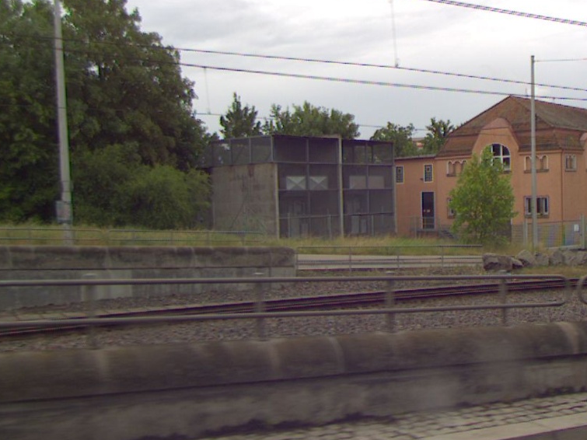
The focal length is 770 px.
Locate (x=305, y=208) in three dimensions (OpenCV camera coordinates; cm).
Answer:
(89, -72, 5181)

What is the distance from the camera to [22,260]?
20288 millimetres

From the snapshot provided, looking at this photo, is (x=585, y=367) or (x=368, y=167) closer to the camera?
(x=585, y=367)

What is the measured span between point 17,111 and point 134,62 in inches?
284

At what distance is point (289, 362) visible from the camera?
17.4 ft

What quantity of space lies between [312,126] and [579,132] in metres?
21.6

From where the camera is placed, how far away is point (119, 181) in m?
41.7

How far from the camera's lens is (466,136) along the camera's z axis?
6201 centimetres

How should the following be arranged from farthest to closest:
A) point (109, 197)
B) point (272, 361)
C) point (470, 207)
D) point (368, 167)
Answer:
point (368, 167)
point (470, 207)
point (109, 197)
point (272, 361)

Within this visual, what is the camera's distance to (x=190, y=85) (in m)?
50.9

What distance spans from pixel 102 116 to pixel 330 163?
1634 centimetres

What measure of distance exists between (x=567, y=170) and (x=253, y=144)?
24783 mm

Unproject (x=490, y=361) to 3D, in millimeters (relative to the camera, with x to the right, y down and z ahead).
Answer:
(1622, 1109, 6111)

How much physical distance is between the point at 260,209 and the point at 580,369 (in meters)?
44.1

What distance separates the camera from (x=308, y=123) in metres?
64.0

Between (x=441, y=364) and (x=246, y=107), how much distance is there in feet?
186

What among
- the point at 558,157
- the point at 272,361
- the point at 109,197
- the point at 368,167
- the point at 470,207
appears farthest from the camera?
the point at 368,167

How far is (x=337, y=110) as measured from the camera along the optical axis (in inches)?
2613

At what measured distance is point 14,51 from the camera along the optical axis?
140 feet

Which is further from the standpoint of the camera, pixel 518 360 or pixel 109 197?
pixel 109 197

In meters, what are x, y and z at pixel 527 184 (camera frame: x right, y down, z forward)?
(18.16, -2.64, 57.84)

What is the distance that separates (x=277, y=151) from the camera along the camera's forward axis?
190 ft

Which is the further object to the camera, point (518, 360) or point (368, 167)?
point (368, 167)
